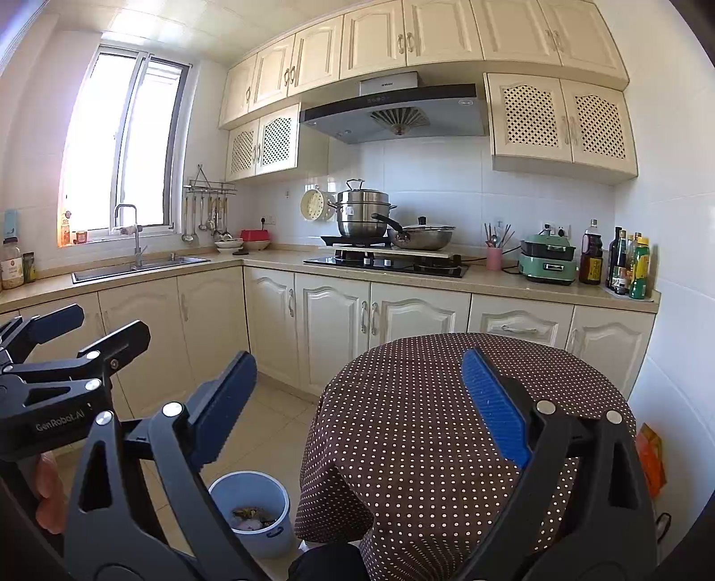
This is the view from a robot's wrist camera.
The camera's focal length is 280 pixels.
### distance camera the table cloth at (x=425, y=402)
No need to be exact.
The camera is 39 centimeters from the table cloth at (x=425, y=402).

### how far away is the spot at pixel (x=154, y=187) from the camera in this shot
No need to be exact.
Somewhere near 148 centimeters.

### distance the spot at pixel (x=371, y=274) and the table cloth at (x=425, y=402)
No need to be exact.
Around 75 centimeters.

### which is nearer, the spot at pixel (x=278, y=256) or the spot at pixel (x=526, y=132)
the spot at pixel (x=526, y=132)

